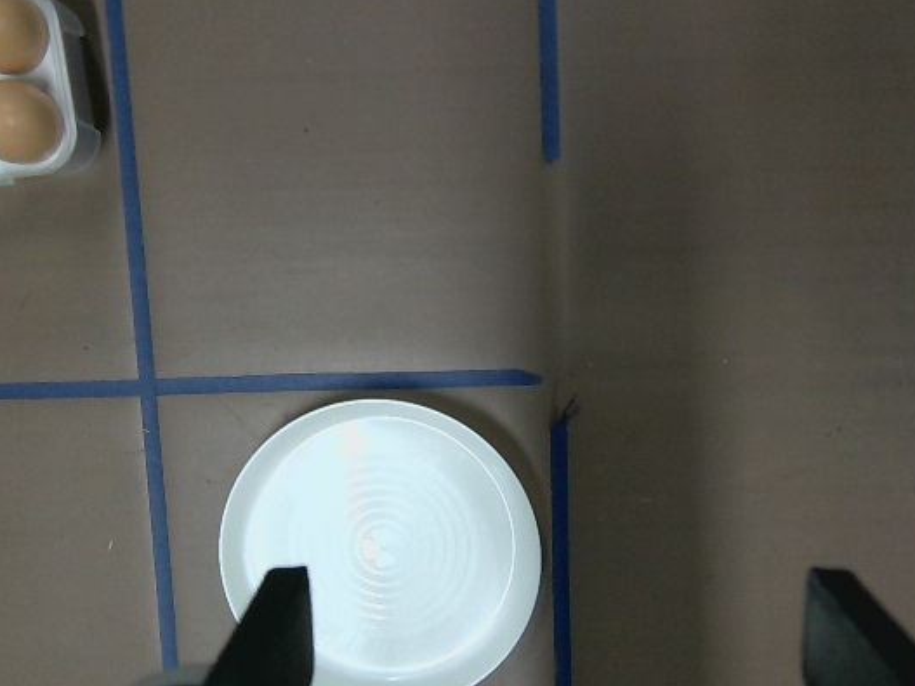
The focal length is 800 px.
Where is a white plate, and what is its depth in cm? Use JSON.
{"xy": [377, 492], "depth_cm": 46.1}
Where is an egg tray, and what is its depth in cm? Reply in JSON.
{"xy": [61, 73], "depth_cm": 41.4}
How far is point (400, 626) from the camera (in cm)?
47.0
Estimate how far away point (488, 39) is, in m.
0.433
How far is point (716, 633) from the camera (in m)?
0.468
